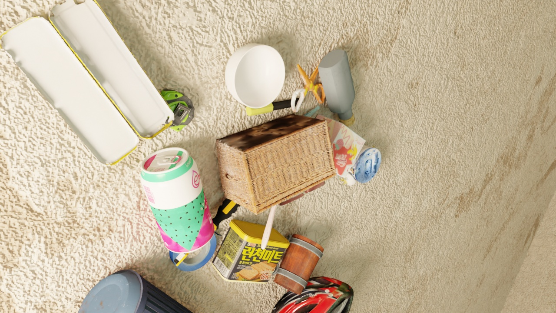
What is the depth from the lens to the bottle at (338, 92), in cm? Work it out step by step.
Edge pixels: (331, 50), (347, 125)
Actual span parallel to the image plane ≈ 15.7 cm
Apparent span = √((347 - 331)² + (125 - 50)²) = 77 px
Focal length ≈ 400 px
Distance from the camera = focal length × actual span / apparent span = 400 × 15.7 / 77 = 81.6 cm
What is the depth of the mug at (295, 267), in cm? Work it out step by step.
Edge pixels: (310, 239), (284, 287)
Actual span parallel to the image plane ≈ 12.3 cm
Apparent span = √((310 - 284)² + (287 - 239)²) = 55 px
Distance from the camera = focal length × actual span / apparent span = 400 × 12.3 / 55 = 89.5 cm
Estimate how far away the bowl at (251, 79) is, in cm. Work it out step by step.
Edge pixels: (255, 43), (255, 108)
Actual span parallel to the image plane ≈ 11.0 cm
Apparent span = 108 - 43 = 65 px
Distance from the camera = focal length × actual span / apparent span = 400 × 11.0 / 65 = 67.7 cm
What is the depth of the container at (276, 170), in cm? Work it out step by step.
Edge pixels: (220, 181), (331, 143)
Actual span parallel to the image plane ≈ 21.2 cm
Apparent span = √((331 - 220)² + (181 - 143)²) = 117 px
Distance from the camera = focal length × actual span / apparent span = 400 × 21.2 / 117 = 72.5 cm
